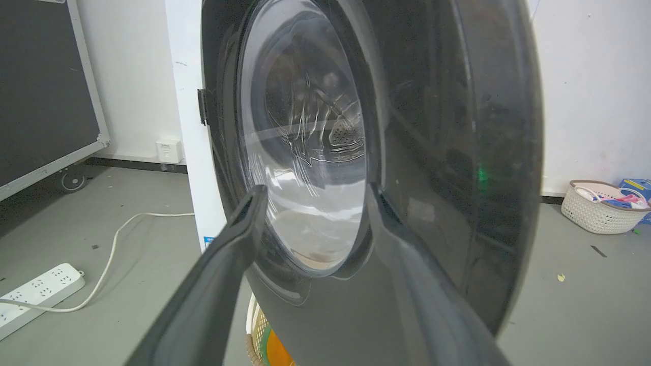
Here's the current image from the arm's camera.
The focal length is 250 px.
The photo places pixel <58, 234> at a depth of 30 in.
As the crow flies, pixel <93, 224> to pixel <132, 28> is 28 in.
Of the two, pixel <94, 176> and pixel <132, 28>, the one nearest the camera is pixel <132, 28>.
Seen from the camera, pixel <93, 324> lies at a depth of 21 in.
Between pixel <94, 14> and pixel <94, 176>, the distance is 26 in.
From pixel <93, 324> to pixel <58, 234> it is 17 in.
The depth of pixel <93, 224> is 32 in.
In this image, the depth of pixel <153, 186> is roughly 41 in.
